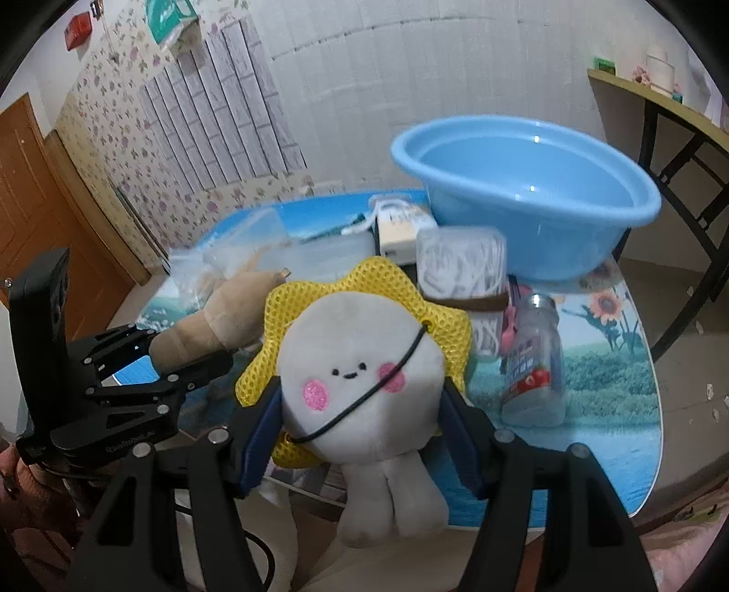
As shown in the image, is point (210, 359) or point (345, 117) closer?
point (210, 359)

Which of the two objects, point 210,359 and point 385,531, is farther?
point 210,359

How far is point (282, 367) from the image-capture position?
11.0cm

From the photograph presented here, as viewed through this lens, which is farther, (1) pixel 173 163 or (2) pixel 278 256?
(1) pixel 173 163

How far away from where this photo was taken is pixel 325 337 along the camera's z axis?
0.108 m

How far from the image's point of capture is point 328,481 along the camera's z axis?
14.0 centimetres

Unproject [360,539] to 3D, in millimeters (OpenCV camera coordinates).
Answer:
(0, 87, 78)

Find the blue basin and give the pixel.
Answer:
[524,191]

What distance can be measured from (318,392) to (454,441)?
52 millimetres

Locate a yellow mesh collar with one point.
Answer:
(297, 301)

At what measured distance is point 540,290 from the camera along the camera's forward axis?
19.5 cm

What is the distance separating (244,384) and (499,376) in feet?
0.487

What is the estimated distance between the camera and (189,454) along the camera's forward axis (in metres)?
0.061

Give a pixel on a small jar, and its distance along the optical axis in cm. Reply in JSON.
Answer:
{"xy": [533, 364], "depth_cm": 12.5}

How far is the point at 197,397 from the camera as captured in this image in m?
0.201

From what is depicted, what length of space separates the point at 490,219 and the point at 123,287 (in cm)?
236.5

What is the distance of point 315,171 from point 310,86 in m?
0.295

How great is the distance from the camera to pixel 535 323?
14.3cm

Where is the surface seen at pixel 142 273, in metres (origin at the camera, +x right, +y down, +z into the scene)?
(-1.593, -0.250, 1.575)

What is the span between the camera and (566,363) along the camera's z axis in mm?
150
